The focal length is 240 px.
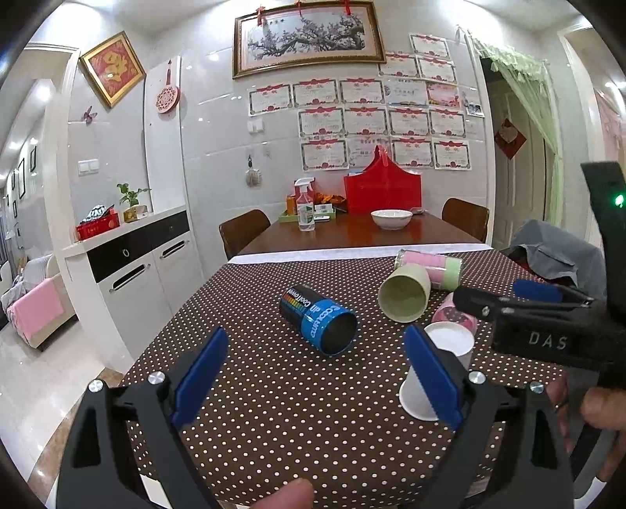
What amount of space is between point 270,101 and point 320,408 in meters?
1.548

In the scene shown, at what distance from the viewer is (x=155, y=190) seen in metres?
1.459

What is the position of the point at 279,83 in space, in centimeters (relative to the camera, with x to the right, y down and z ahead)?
(-22.2, -110.3, 118.4)

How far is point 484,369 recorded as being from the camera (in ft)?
0.758

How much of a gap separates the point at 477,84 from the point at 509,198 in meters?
1.260

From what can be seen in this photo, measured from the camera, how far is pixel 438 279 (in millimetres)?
405

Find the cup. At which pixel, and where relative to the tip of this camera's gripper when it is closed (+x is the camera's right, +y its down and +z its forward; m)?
[451,336], offset (0.127, 0.034, 0.059)

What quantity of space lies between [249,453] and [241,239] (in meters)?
0.907

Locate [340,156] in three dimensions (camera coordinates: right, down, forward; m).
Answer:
(0.149, -0.627, 1.331)

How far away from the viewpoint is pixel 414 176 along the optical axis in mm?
1145

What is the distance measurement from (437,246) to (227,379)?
64.8 cm

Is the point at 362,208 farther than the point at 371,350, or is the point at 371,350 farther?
the point at 362,208

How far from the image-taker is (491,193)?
1291mm

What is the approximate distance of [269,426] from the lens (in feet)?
0.674

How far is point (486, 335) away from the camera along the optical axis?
0.288m

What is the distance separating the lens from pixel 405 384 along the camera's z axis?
0.226 m

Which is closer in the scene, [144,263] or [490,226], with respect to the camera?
[144,263]

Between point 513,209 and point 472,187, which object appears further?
point 513,209
